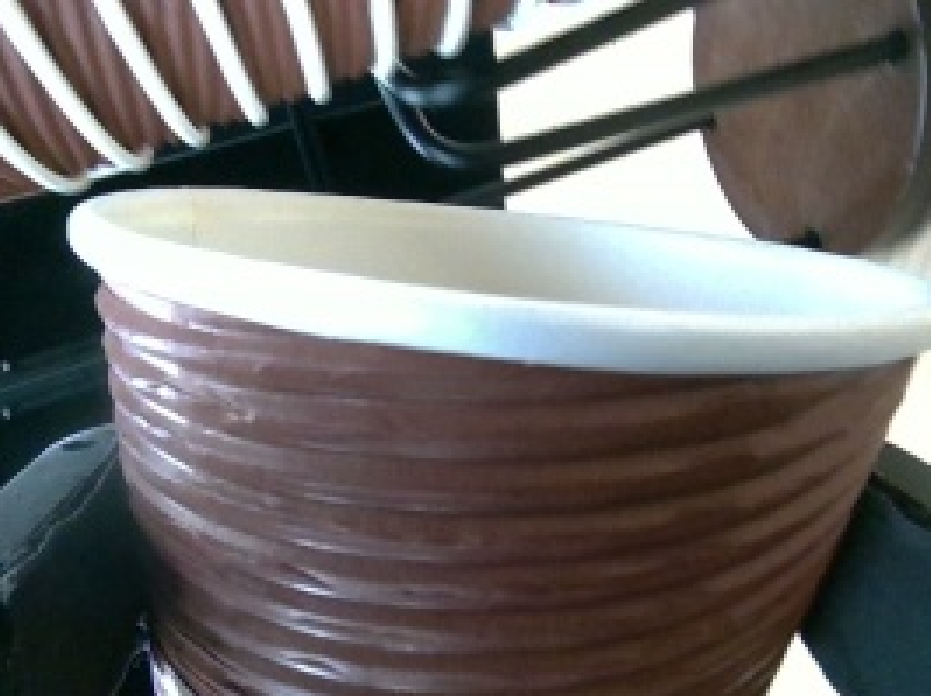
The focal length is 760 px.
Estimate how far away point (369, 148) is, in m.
1.401
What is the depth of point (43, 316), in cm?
140.4
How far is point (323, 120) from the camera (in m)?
1.349
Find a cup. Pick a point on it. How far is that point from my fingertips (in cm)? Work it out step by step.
Where the fingertips would meet: at (460, 463), depth: about 11.2 cm
Cup: at (502, 596), depth: about 5.5 cm
Forward = object depth - fingertip depth = 5.5 - 11.2 = -5.7 cm
Right of the fingertips: about -0.1 cm
Down from the fingertips: about 0.6 cm
Total distance = sqrt(forward^2 + right^2 + down^2) = sqrt((-5.7)^2 + (-0.1)^2 + 0.6^2) = 5.7 cm
